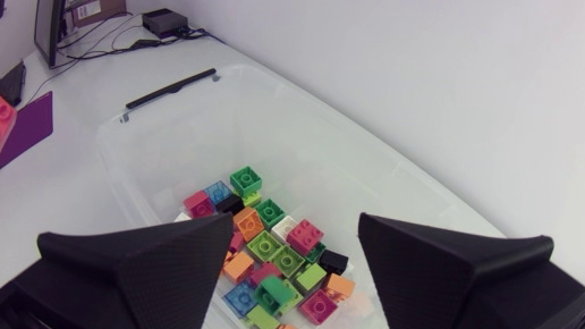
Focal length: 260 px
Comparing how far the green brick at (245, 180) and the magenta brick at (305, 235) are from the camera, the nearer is the magenta brick.
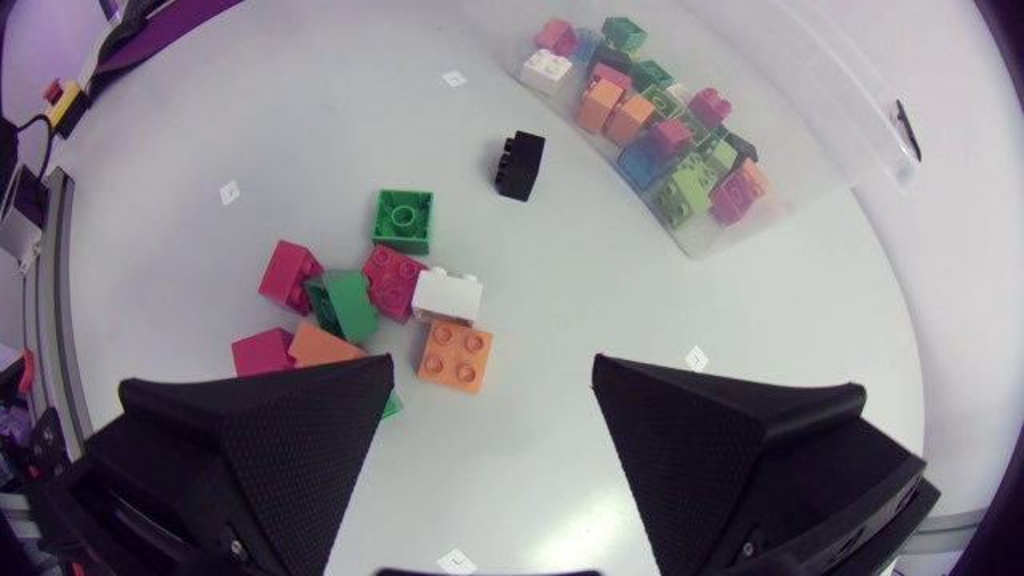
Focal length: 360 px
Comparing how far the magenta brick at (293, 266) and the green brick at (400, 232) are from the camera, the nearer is the magenta brick.
